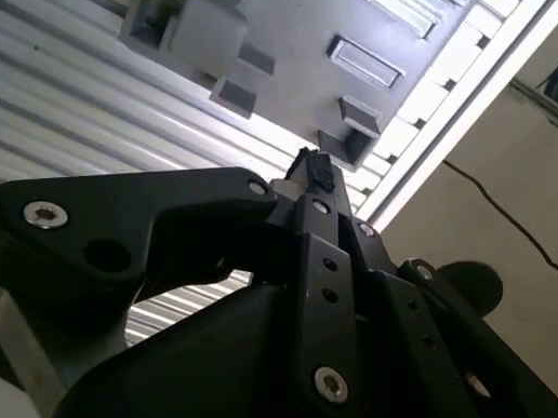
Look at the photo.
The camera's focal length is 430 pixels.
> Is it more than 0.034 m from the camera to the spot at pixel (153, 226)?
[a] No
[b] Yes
b
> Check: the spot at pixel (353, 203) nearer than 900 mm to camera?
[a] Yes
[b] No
a
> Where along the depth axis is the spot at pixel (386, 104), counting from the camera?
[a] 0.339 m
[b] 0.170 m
a
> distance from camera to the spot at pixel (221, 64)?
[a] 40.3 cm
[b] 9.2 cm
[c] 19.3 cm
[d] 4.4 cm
c
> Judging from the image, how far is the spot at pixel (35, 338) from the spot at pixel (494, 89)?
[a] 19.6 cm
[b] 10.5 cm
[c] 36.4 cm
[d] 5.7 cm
c
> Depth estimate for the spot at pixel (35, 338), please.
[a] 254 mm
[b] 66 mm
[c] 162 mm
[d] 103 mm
b
